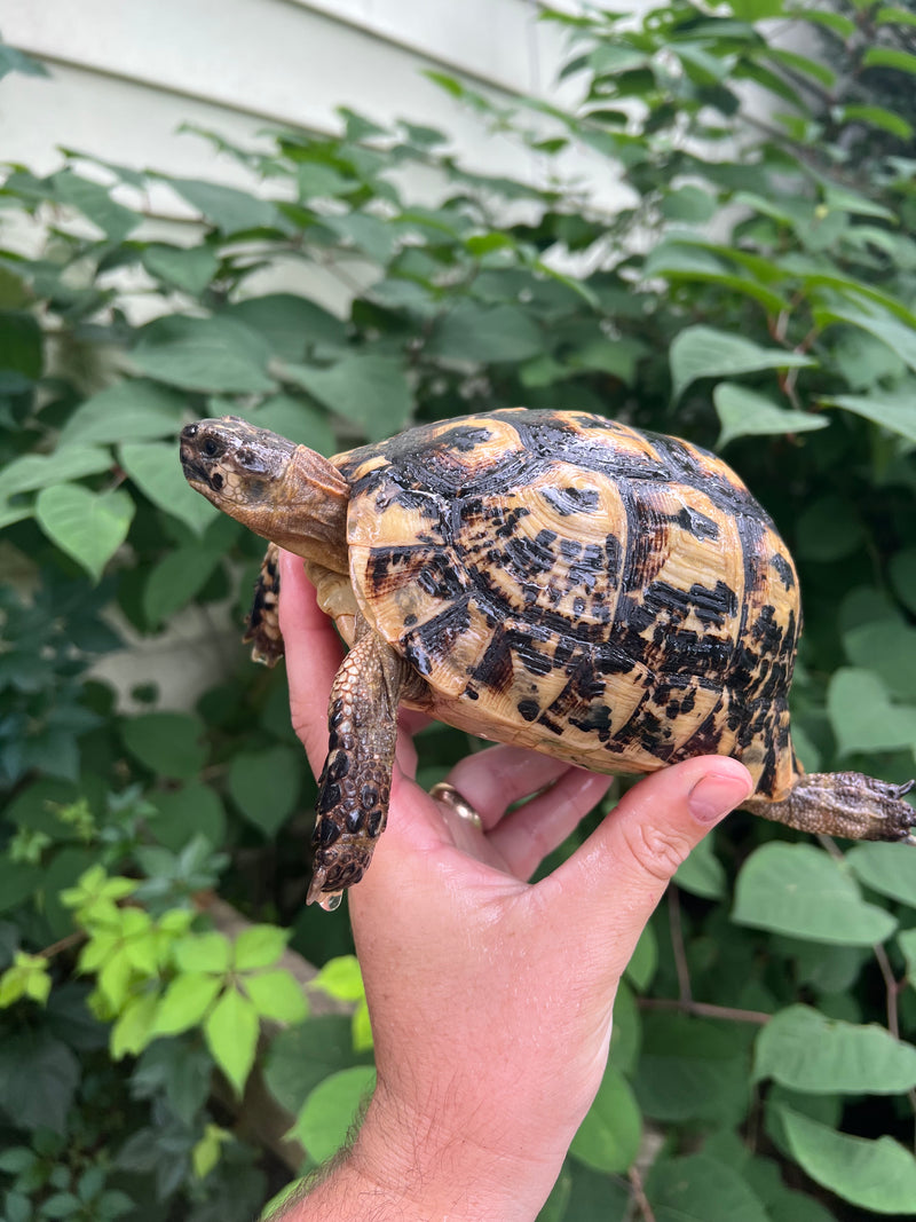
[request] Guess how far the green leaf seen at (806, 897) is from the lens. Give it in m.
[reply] 0.442 metres
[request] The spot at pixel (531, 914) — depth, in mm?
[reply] 356 millimetres
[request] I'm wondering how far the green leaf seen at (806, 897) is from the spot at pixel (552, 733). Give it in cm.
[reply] 16.5 centimetres
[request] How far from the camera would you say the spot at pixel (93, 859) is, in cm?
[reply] 57.1 centimetres
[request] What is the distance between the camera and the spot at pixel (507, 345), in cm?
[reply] 61.9 centimetres
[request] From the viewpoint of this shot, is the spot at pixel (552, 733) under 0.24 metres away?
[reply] no
